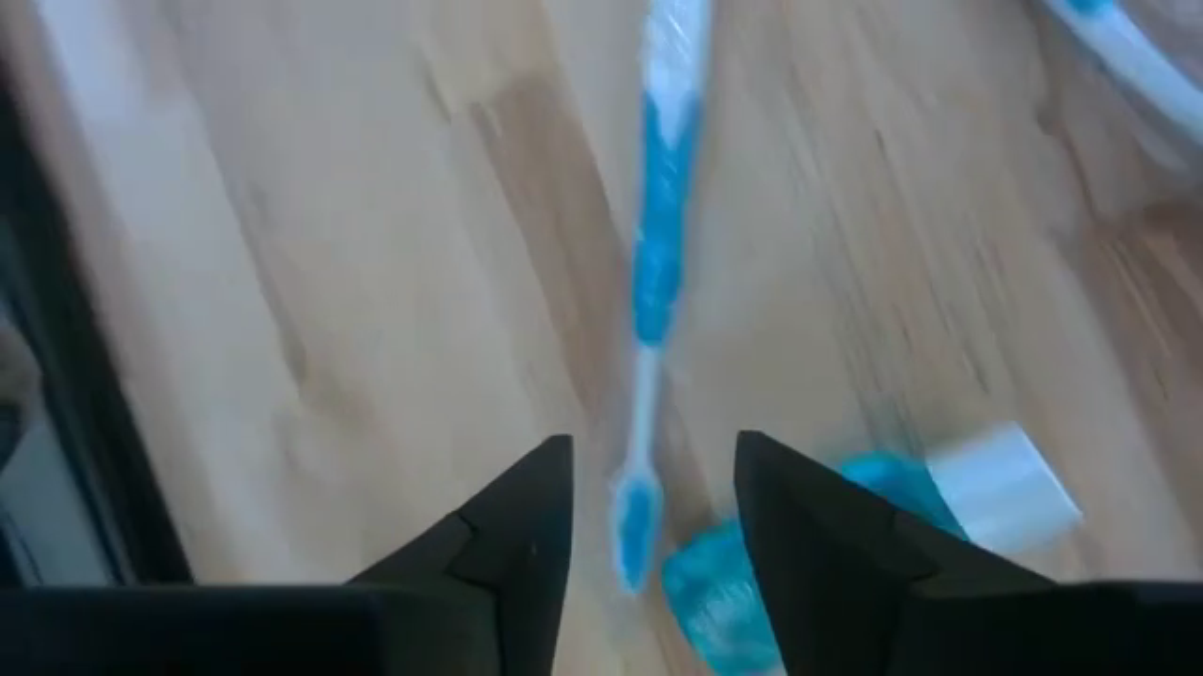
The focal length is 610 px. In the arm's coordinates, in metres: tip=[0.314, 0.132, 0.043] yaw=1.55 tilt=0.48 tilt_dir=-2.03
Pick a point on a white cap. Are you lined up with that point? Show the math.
White cap: pixel (1008, 500)
Where the gripper would land: (732, 390)
Error right in the picture ≈ 0.059 m
Error up in the picture ≈ -0.015 m
Picture right, in the arm's axes = (cos(yaw), sin(yaw)) = (cos(1.55), sin(1.55)) = (0.021, 1.000)
Picture up, in the arm's axes = (-sin(yaw), cos(yaw)) = (-1.000, 0.021)
Move = error right · picture right + error up · picture up = 0.059 · (0.021, 1.000) + (-0.015) · (-1.000, 0.021) = (0.016, 0.059) m
New position = tip + move = (0.314, 0.132) + (0.016, 0.059) = (0.330, 0.191) m
Length of the move = √(0.016² + 0.059²) = 0.061 m
Lined up (within 0.02 m)? 0.061 ≥ 0.02, so no
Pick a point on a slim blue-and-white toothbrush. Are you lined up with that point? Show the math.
Slim blue-and-white toothbrush: pixel (673, 30)
Where the gripper would land: (732, 390)
Error right in the picture ≈ -0.016 m
Error up in the picture ≈ 0.088 m
Picture right, in the arm's axes = (cos(yaw), sin(yaw)) = (cos(1.55), sin(1.55)) = (0.021, 1.000)
Picture up, in the arm's axes = (-sin(yaw), cos(yaw)) = (-1.000, 0.021)
Move = error right · picture right + error up · picture up = -0.016 · (0.021, 1.000) + 0.088 · (-1.000, 0.021) = (-0.088, -0.014) m
New position = tip + move = (0.314, 0.132) + (-0.088, -0.014) = (0.226, 0.118) m
Length of the move = √((-0.088)² + (-0.014)²) = 0.089 m
Lined up (within 0.02 m)? 0.089 ≥ 0.02, so no
